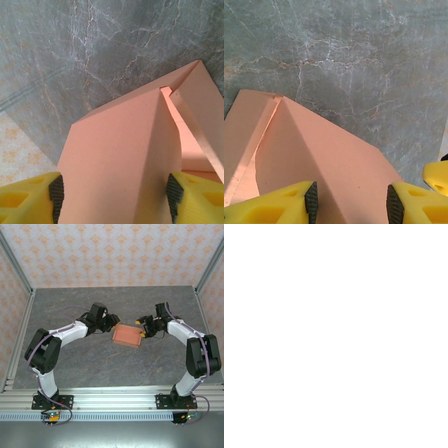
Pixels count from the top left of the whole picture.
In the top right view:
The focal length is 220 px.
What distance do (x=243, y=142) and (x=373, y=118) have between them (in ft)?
0.637

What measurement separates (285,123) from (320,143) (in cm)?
2.2

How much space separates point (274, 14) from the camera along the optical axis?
0.166 meters

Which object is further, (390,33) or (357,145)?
(390,33)

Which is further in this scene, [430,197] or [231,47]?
[231,47]

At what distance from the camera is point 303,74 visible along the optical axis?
19.7 cm

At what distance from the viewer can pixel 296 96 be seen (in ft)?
0.642

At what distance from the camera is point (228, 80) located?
0.152 m

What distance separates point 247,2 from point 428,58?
0.337m

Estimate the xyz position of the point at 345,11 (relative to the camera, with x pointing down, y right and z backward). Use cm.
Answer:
(-10.0, 0.9, -21.8)

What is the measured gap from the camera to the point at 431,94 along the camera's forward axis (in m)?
0.443

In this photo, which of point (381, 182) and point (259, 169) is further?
point (381, 182)

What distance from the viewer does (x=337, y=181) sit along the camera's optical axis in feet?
0.338

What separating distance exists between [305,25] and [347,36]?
0.179ft

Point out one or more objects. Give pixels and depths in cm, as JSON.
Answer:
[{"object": "paper box", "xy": [324, 160], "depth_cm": 11.2}]

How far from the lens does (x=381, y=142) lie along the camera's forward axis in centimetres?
32.7

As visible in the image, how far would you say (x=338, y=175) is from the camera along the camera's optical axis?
0.109 metres

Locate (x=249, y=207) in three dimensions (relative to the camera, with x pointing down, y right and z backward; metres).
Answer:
(0.029, -0.026, -0.070)
